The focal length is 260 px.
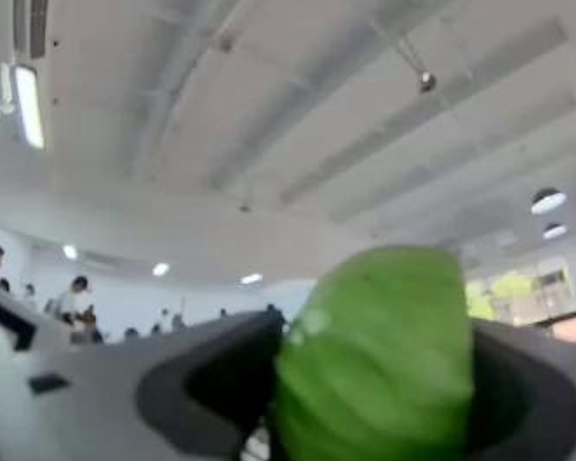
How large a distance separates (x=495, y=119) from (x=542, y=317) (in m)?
4.965

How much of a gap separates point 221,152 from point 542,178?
18.918ft

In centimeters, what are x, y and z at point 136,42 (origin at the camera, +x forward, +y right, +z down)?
(192.6, -146.3, -159.3)

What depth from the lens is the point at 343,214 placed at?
5447mm

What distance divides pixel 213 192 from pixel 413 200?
378.8 cm

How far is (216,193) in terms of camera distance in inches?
180.97

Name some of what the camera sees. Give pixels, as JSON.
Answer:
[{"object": "vegetable", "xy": [375, 374]}]

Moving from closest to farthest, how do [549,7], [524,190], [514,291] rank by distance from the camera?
[549,7]
[524,190]
[514,291]

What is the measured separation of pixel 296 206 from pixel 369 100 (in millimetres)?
2686

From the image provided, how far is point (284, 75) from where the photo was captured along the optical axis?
2448mm

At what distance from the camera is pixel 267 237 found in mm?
4977

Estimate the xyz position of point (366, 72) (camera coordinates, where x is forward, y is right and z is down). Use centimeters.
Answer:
(218.7, 72.2, -155.9)

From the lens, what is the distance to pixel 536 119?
8.205ft

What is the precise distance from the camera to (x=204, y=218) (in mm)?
4473

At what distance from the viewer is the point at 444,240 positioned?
6.077m

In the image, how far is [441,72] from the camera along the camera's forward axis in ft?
7.545

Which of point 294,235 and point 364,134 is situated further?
point 294,235

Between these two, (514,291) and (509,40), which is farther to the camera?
(514,291)
